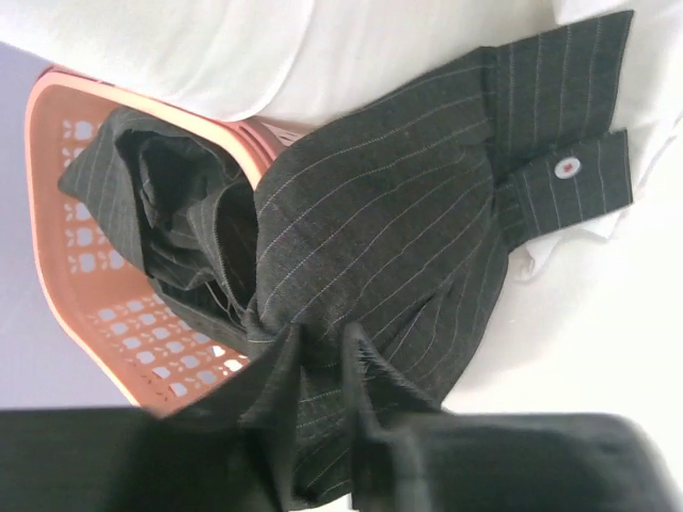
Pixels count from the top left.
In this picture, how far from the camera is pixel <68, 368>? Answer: 440 mm from the camera.
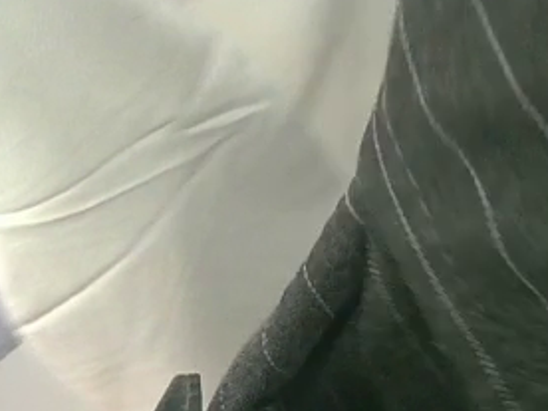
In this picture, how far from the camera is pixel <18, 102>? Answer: 196 mm from the camera.
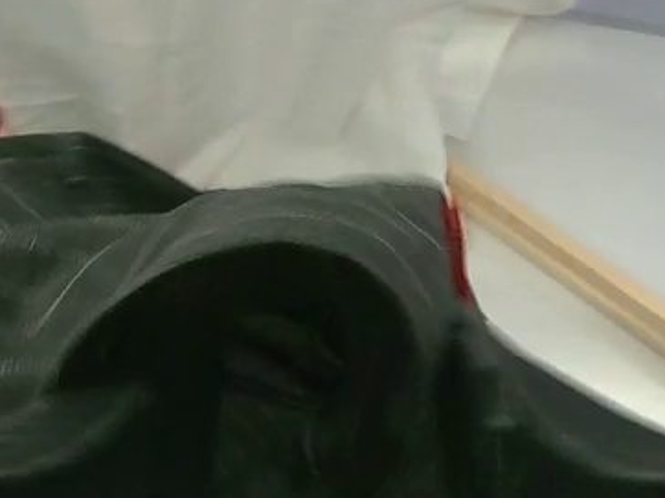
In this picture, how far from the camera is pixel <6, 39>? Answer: 437 mm from the camera.
